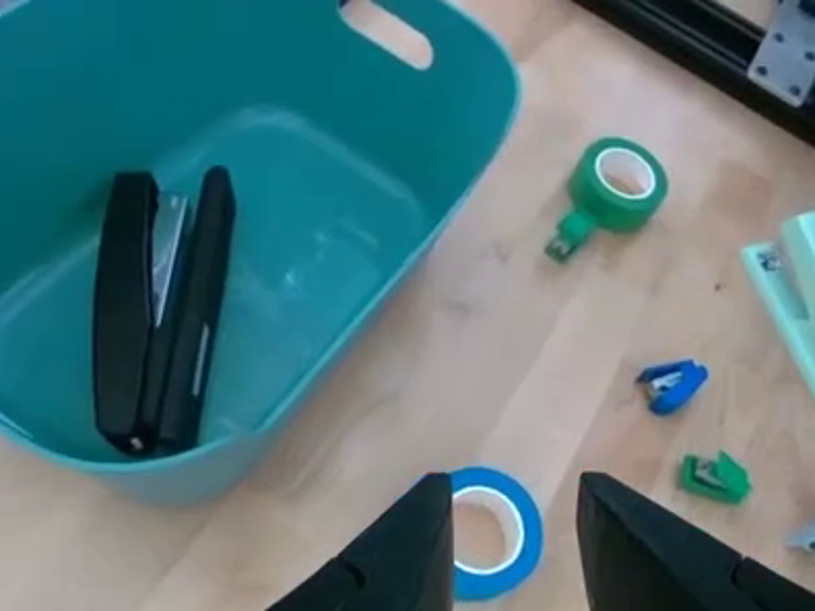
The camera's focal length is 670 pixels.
Q1. Which way along the image's horizontal axis does the blue tape roll at (496, 541) need to go to meet the black stapler at (166, 310)? Pick left or right.
(a) right
(b) left
A1. (b)

Q2. Which vertical direction in the image takes the gripper toward the blue tape roll at (496, 541), down or up?
(a) down
(b) up
A2. (a)

Q3. Which is it in the photo: is the blue tape roll at (496, 541) up or down from the black stapler at (166, 310)?
(a) down
(b) up
A3. (a)

